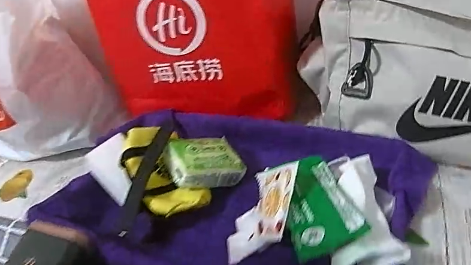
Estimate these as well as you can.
After a left-right flip of the image, is the green packet at (322, 218) to the right or left of the green tissue pack? -> left
Would it be false to say the green packet at (322, 218) is to the right of the green tissue pack from the camera's view? -> no
Reading the image line by line, starting at the top like a page of text, which of the fruit-print packet at (274, 203) or the green tissue pack comes later? -> the fruit-print packet
